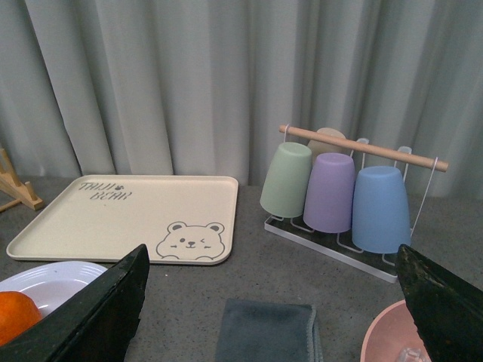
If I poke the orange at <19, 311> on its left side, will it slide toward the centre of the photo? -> yes
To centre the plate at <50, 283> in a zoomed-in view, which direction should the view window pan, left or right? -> left
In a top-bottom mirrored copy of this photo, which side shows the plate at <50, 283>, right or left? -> left
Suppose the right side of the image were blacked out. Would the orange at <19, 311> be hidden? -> no
